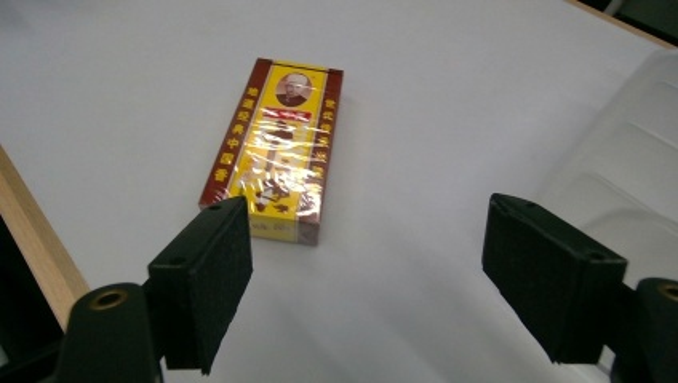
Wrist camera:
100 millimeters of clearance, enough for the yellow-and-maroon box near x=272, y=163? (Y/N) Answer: Y
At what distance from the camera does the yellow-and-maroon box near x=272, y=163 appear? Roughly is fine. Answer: Its depth is about 182 millimeters.
